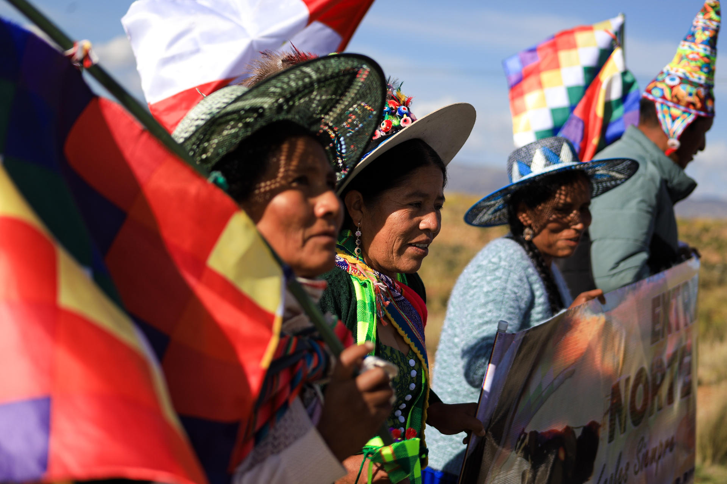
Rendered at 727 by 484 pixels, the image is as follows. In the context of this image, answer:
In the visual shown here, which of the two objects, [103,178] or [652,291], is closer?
[103,178]

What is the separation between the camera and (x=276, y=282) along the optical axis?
1.28 metres

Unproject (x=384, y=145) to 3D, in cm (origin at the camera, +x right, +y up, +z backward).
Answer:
(7, 34, -228)

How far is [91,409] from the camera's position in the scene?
90 cm

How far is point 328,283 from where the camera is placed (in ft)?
6.88

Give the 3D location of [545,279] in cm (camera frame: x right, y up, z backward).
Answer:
(90, -18, -320)

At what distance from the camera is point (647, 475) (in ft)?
10.5

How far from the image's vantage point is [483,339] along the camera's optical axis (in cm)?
283

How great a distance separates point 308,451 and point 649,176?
11.3 feet

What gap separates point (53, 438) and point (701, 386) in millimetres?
8427

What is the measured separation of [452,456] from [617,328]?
37.2 inches

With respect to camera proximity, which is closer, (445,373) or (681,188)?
(445,373)

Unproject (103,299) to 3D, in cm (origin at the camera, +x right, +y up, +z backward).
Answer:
(-40, -9, -100)

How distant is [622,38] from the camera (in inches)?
225

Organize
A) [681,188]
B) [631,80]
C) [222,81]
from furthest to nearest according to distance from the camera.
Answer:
[631,80] → [681,188] → [222,81]

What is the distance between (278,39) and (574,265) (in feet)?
7.51

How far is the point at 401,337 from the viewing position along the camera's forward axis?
2.25 meters

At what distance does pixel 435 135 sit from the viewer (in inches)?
102

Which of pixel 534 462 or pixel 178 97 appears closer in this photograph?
pixel 534 462

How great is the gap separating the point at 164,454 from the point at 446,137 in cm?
199

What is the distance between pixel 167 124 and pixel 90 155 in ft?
6.97

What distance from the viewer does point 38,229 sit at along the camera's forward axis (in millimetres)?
971

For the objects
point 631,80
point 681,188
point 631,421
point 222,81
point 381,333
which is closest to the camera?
point 381,333
